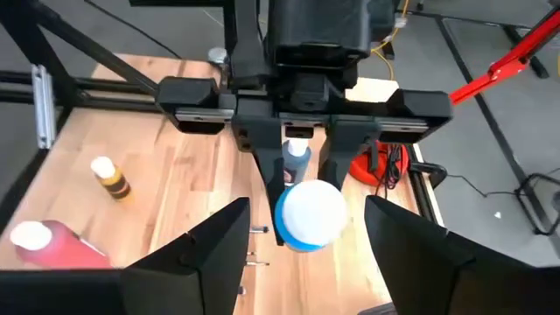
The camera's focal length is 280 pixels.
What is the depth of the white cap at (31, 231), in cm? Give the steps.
Real size ≈ 3.1 cm
Edges: (31, 221), (31, 249)
Size in the image = 249 − 221 = 28 px
Distance = focal length × real size / size in the image = 280 × 3.1 / 28 = 31.0 cm
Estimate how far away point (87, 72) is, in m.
0.679
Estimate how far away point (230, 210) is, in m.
0.090
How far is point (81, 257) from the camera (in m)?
0.368
